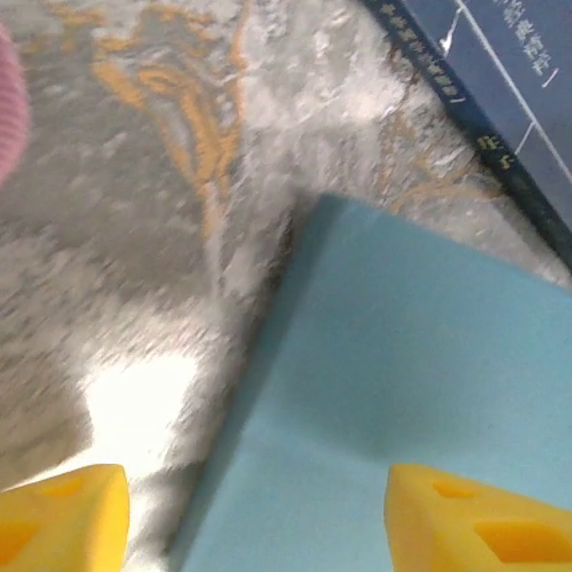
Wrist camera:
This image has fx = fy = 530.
<question>If the robot shifts sideways to the camera's left, does it go away from or toward the navy cover at x=536, y=82? Format: JSON</question>
<answer>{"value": "away from"}</answer>
<question>If the photo were mistakenly rotated 180 degrees and then flipped top-to-bottom, which side of centre would the navy cover at x=536, y=82 be on, left or right? Format: JSON</question>
<answer>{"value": "left"}</answer>
<question>If you covered the half of the photo that does show the light blue book at x=416, y=414, which half would stay visible, left or right? Format: JSON</question>
<answer>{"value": "left"}</answer>
<question>The light blue book at x=416, y=414 would end up on which side, right or left, if the picture were turned through 180°? Format: JSON</question>
<answer>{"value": "left"}</answer>
